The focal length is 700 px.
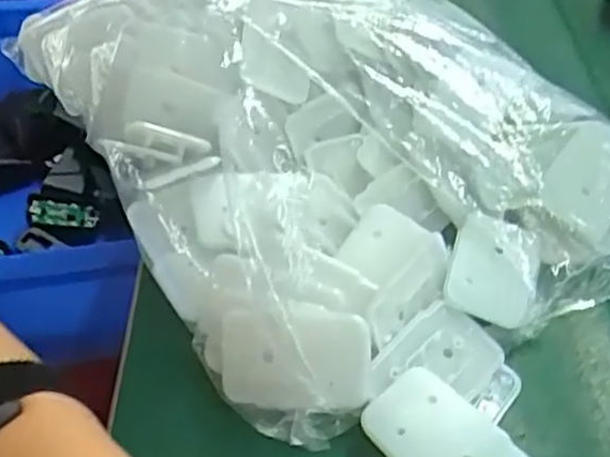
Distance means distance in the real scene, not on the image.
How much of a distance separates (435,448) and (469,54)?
22.5cm

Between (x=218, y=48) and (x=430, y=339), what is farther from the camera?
(x=218, y=48)

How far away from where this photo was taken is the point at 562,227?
351 mm

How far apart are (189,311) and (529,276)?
170 mm

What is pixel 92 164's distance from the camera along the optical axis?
2.388 ft

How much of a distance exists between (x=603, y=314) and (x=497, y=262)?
5.9 cm

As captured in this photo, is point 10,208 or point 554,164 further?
point 10,208

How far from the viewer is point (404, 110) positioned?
37.7 cm

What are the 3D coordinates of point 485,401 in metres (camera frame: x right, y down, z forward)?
(0.083, 0.080, 0.314)

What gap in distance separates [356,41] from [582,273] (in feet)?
0.601

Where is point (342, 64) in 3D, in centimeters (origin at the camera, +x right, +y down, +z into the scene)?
(2.2, -9.6, 41.5)

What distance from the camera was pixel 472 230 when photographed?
14.27 inches

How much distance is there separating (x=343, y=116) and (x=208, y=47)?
0.081 m

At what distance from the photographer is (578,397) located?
1.035 ft

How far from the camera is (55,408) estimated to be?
0.817 feet

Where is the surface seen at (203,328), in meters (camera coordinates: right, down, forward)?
(-0.048, 0.047, 0.334)

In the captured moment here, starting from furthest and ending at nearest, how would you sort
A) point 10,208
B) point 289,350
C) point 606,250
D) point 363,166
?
point 10,208
point 363,166
point 606,250
point 289,350

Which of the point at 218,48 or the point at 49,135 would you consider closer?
the point at 218,48

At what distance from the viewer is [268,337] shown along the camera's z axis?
308 mm

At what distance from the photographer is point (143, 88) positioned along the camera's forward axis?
1.298 ft

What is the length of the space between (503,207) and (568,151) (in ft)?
0.173

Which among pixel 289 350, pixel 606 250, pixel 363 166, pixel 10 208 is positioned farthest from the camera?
pixel 10 208

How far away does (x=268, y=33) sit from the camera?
39.9 centimetres
